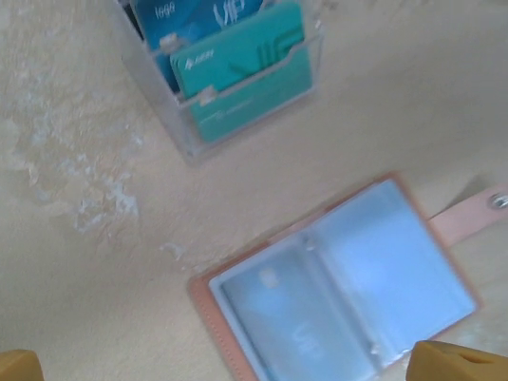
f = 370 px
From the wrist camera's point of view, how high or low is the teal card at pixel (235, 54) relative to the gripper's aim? 0.067 m up
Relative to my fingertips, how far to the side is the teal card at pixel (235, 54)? 0.008 m to the right
